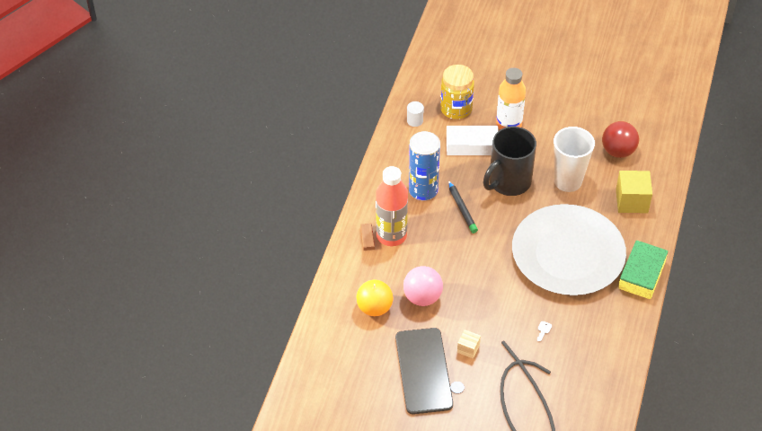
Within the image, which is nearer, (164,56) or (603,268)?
(603,268)

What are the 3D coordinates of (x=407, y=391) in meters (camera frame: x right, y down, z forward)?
(0.043, 0.284, 2.278)

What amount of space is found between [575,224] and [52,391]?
148.8 cm

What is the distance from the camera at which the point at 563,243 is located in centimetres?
246.8

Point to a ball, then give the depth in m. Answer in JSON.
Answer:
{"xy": [620, 139], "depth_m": 2.546}

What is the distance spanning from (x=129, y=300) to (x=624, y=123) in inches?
58.90

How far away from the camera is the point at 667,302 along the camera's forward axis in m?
3.53

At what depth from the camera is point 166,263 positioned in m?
3.61

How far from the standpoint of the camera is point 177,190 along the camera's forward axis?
3758 millimetres

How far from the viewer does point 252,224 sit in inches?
145.12

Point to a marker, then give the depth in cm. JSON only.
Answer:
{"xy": [463, 208], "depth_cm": 250.6}

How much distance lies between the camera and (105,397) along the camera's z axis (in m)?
3.37

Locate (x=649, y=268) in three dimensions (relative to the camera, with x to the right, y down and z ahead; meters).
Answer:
(0.454, 0.089, 2.400)

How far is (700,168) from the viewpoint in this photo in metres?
3.80

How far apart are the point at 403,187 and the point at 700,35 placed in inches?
30.87

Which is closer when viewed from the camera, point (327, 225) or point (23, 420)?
point (23, 420)

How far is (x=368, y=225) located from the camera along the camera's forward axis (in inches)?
97.81

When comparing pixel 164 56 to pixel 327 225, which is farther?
pixel 164 56

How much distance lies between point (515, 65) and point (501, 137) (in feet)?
0.89
